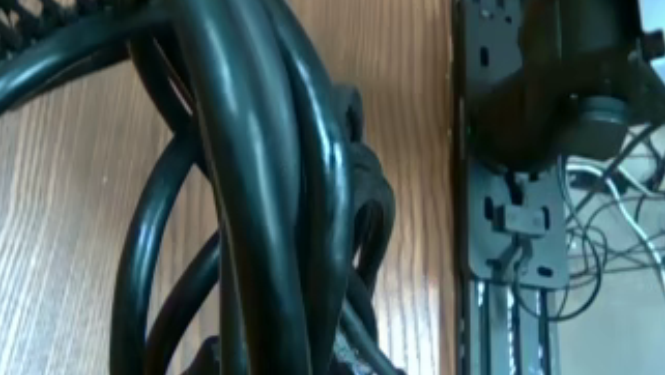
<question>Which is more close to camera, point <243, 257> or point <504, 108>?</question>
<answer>Point <243, 257></answer>
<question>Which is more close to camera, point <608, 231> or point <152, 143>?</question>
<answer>Point <152, 143></answer>
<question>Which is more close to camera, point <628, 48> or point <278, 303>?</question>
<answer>Point <278, 303></answer>
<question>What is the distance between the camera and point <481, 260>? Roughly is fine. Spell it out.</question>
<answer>Four hundred twenty-four millimetres</answer>
